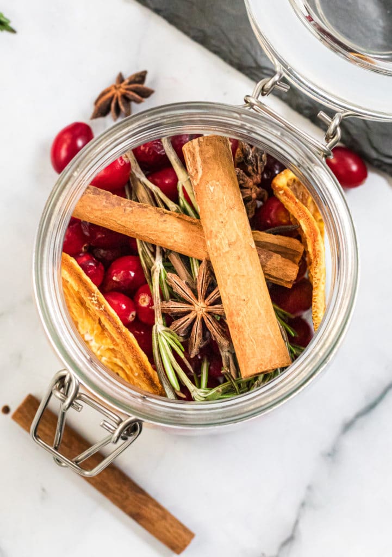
How wide do my fingers need to spread to hold the star anise located at (197, 309)?
[A] 2.6 cm
[B] 5.2 cm
A
Tell me the actual length of the dried orange slice located at (307, 236).
[A] 7.6 cm
[B] 5.3 cm
B
What does the cinnamon stick in jar located at (234, 257) measure across (centimetres)?
1.5 cm.
Looking at the glass jar located at (169, 128), how wide is it?
[A] 21.1 cm
[B] 10.7 cm
B
Find the depth of the cinnamon stick in jar located at (234, 257).
[A] 16.6 cm
[B] 26.5 cm
B
How long is the cinnamon stick in jar located at (234, 257) in reality?
[A] 17.2 cm
[B] 7.9 cm
B
